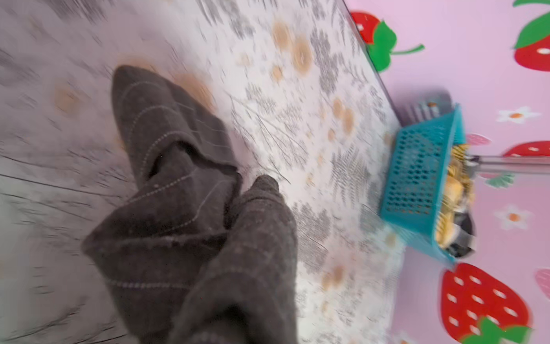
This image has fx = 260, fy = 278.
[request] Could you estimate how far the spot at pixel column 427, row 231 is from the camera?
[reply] Roughly 18.7 inches
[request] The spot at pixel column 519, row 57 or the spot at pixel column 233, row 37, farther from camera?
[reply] The spot at pixel column 519, row 57
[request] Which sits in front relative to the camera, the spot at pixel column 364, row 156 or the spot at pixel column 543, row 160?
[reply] The spot at pixel column 364, row 156
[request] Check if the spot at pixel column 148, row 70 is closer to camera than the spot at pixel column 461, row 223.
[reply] Yes
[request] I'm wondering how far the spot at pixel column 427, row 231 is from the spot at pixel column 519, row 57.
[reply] Roughly 11.5 inches
